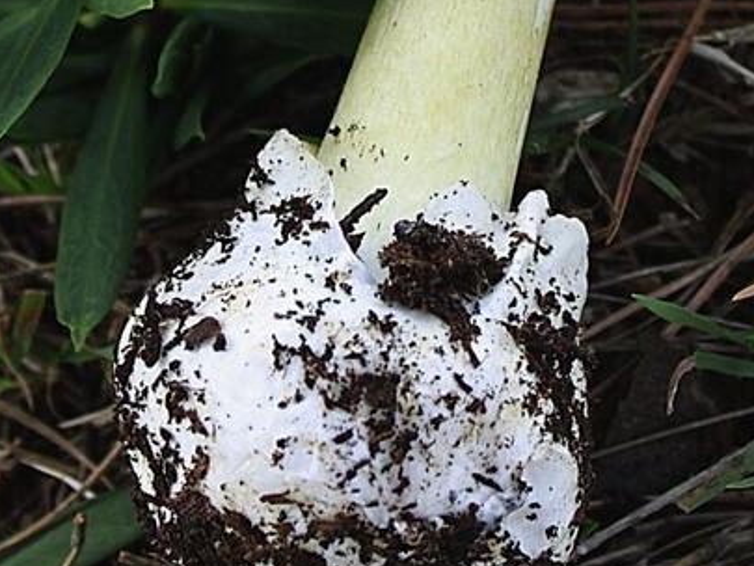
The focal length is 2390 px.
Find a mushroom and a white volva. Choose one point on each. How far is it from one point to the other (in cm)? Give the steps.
Mushroom: at (401, 222), depth ≈ 24.4 cm
White volva: at (341, 445), depth ≈ 23.1 cm
Offset in the image plane ≈ 2.1 cm
Depth offset = 24.4 − 23.1 = 1.3 cm
Total distance = √(offset in the image plane² + depth offset²) = √(2.1² + 1.3²) = 2.5 cm
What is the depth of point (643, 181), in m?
0.283
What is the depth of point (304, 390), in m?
0.231
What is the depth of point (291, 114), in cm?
28.4
